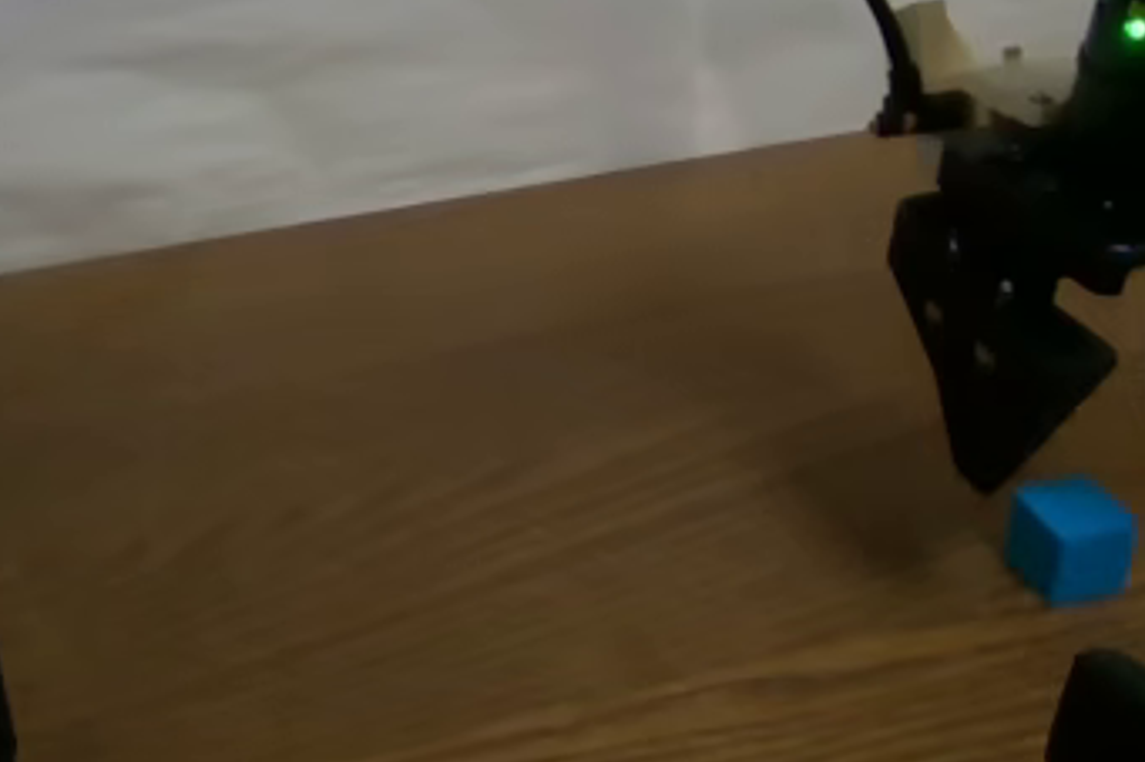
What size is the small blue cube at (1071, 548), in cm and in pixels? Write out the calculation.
Physical span ≈ 3.9 cm
Edge pixels: (1071, 478), (1071, 605)
Apparent span = 605 − 478 = 127 px
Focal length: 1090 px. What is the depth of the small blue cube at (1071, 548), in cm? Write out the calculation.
Depth = focal length × physical span ÷ apparent span = 1090 × 3.9 ÷ 127 = 33.5 cm
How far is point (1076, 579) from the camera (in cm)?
33.1
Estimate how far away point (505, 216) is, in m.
0.622
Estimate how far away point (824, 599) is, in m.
0.344
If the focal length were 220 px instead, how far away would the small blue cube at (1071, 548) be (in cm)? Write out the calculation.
Depth = focal length × physical span ÷ apparent span = 220 × 3.9 ÷ 127 = 6.8 cm
